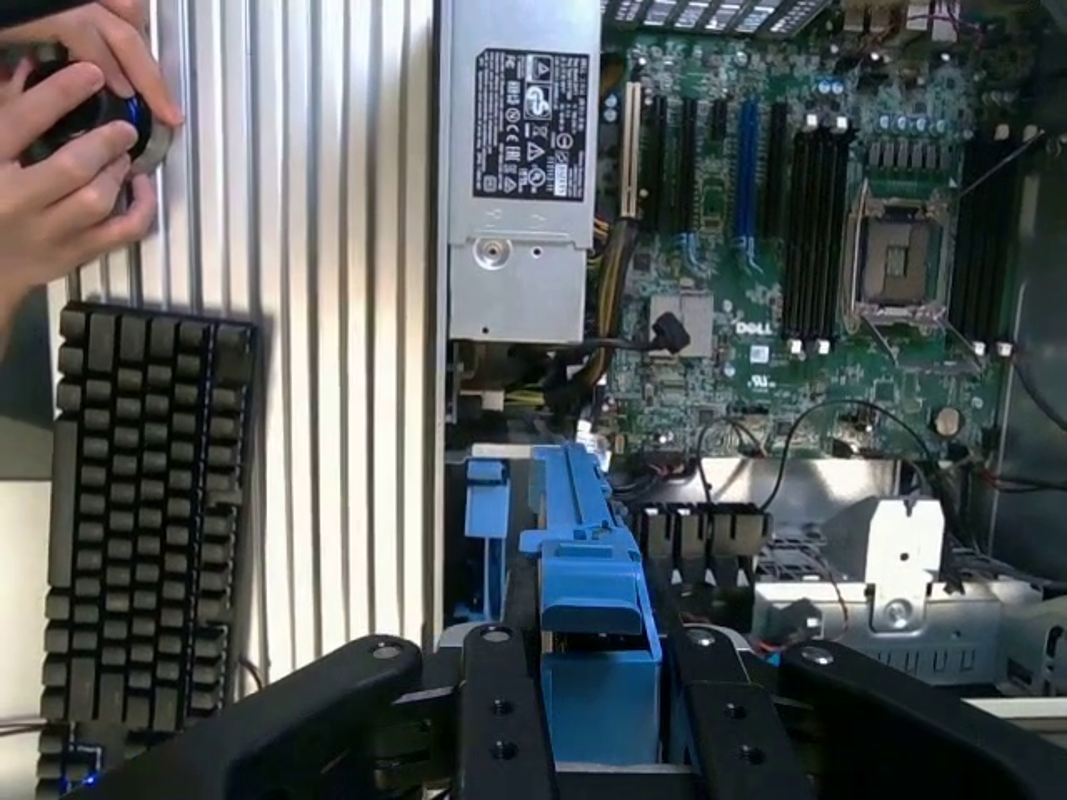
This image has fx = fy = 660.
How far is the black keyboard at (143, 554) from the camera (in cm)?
43.0
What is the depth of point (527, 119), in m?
0.292
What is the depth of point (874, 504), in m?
0.402
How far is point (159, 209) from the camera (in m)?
0.444
